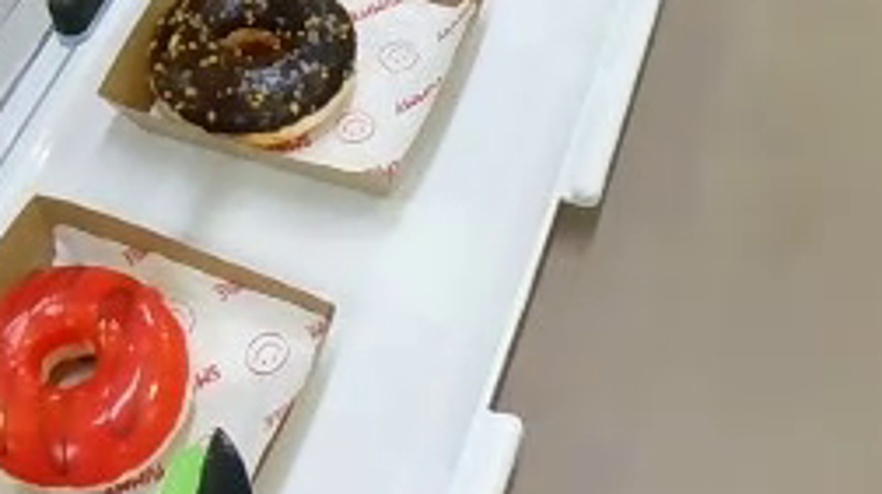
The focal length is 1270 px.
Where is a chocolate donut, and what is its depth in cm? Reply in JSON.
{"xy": [257, 47], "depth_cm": 54.7}
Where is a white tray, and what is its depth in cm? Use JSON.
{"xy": [390, 467], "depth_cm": 45.3}
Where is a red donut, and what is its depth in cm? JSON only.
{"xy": [78, 362], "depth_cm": 45.5}
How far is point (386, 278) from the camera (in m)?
0.505
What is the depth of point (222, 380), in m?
0.475
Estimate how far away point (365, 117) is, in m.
0.552
